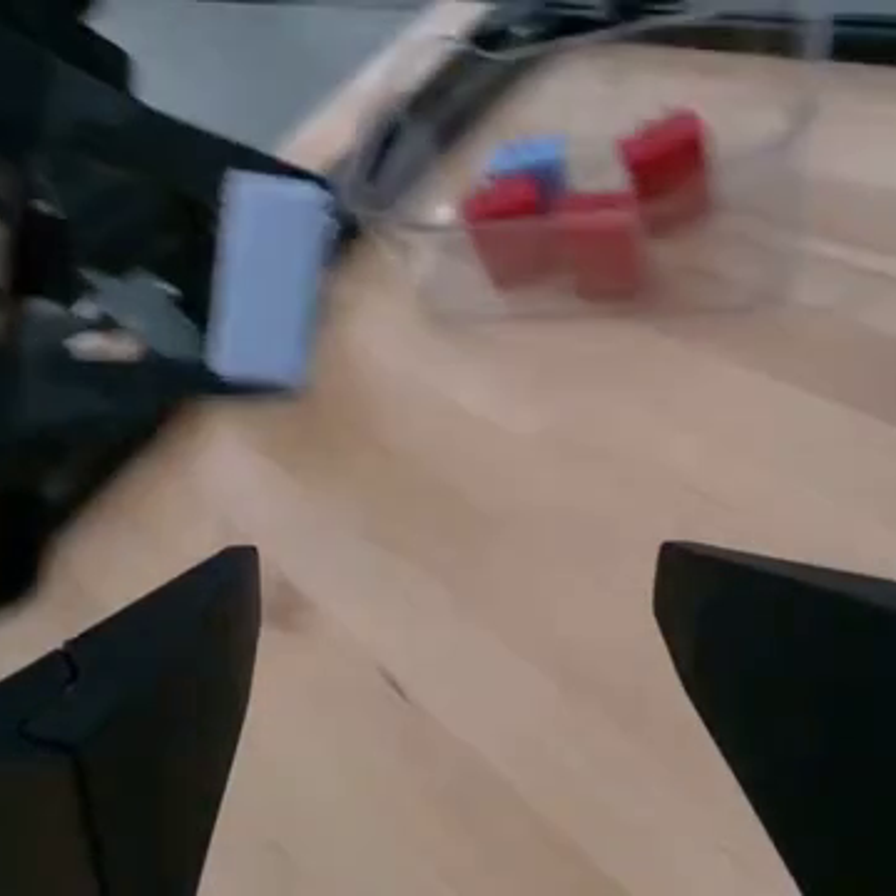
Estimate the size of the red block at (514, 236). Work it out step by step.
Actual span ~ 6.3 cm
Endpoints: (494, 183), (531, 281)
Span in the image = sqrt((531 - 494)**2 + (281 - 183)**2) = 105 px
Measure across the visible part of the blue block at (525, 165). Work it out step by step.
Actual span ~ 4.8 cm
Endpoints: (489, 165), (566, 165)
Span in the image = 566 - 489 = 77 px
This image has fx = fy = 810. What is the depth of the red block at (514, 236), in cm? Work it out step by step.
Depth = focal length * actual span / span in the image = 810 * 6.3 / 105 = 48.6 cm
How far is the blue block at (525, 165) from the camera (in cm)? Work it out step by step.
Depth = focal length * actual span / span in the image = 810 * 4.8 / 77 = 50.5 cm
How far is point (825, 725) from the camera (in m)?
0.073
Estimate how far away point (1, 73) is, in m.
0.156
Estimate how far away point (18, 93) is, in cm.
15.8
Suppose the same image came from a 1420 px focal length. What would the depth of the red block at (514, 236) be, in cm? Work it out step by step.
Depth = focal length * actual span / span in the image = 1420 * 6.3 / 105 = 85.2 cm
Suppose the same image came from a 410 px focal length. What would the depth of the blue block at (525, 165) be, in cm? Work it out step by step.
Depth = focal length * actual span / span in the image = 410 * 4.8 / 77 = 25.6 cm
